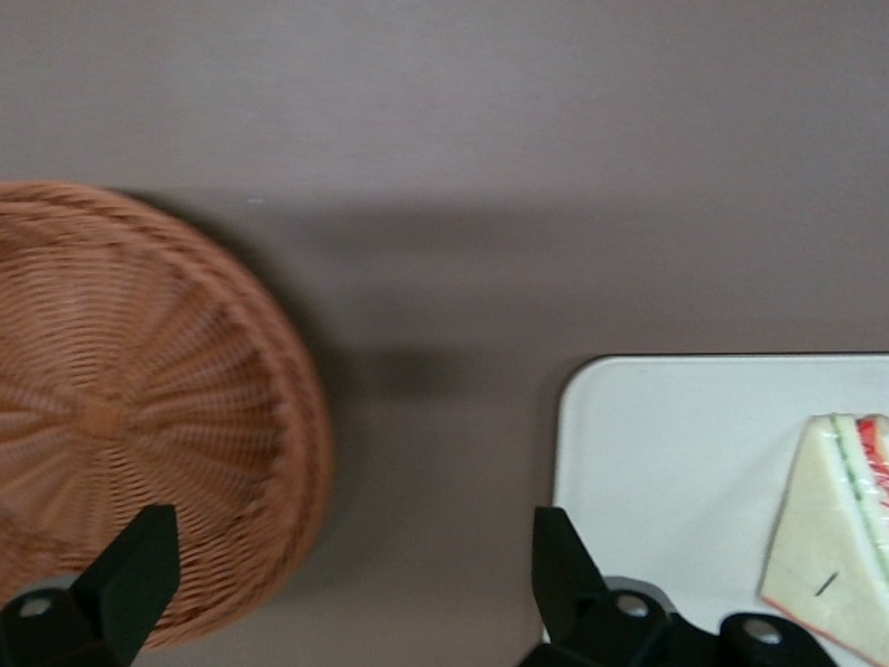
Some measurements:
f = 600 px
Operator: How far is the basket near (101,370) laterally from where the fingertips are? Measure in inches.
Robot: left by 6.9 in
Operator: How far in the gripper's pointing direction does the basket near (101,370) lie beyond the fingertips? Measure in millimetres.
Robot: 211 mm
